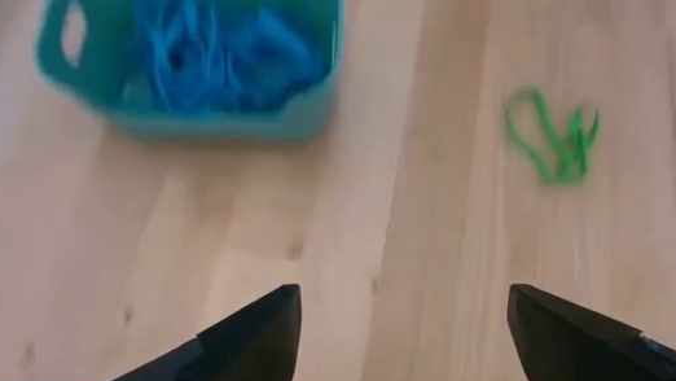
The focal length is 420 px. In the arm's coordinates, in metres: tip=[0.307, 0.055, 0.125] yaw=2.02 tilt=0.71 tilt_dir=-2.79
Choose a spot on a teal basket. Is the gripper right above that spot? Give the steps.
Teal basket: pixel (87, 75)
Going straight down, the gripper lands at: (369, 354)
Error right in the picture: about -0.164 m
Error up in the picture: about 0.150 m
Picture right, in the arm's axes = (cos(yaw), sin(yaw)) = (cos(2.02), sin(2.02)) = (-0.434, 0.901)
Picture up, in the arm's axes = (-sin(yaw), cos(yaw)) = (-0.901, -0.434)
Move = error right * picture right + error up * picture up = -0.164 * (-0.434, 0.901) + 0.150 * (-0.901, -0.434) = (-0.064, -0.213) m
New position = tip + move = (0.307, 0.055) + (-0.064, -0.213) = (0.243, -0.158) m
Length of the move = sqrt((-0.064)^2 + (-0.213)^2) = 0.222 m
Lined up (within 0.02 m)? 0.222 >= 0.02, so no
